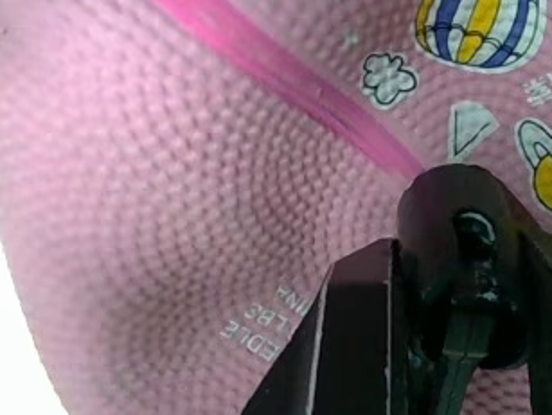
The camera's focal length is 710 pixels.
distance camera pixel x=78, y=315 0.097 m
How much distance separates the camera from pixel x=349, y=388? 0.065 m
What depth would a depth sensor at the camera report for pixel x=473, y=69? 0.097 m
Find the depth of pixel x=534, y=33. 0.092 m
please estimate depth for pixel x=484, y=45 0.095 m
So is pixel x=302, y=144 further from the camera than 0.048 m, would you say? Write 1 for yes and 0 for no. 1
